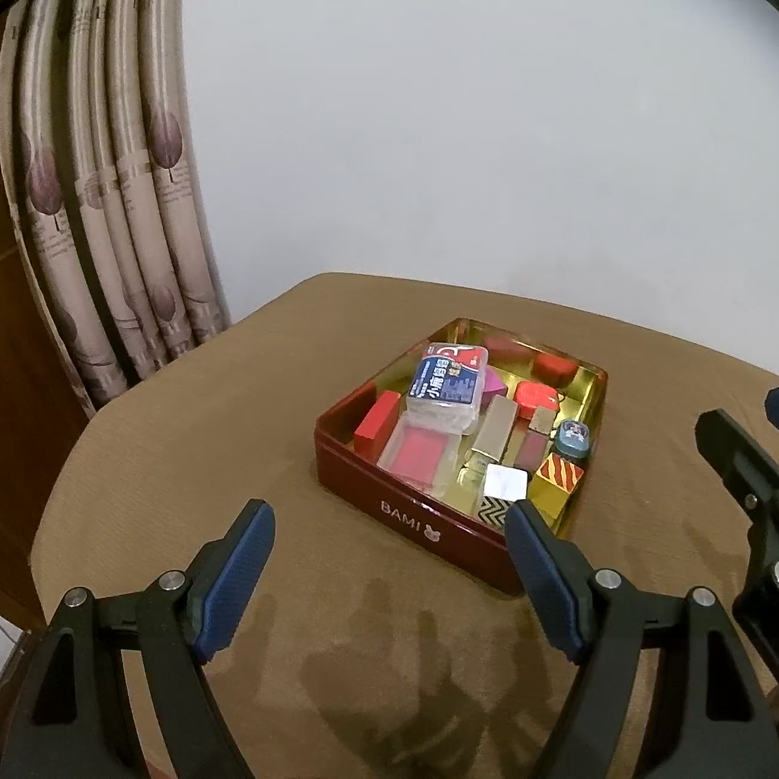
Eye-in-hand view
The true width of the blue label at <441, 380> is 1.9 inches.
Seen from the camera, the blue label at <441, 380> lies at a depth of 11.0 inches.
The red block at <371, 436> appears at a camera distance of 9.4 inches.
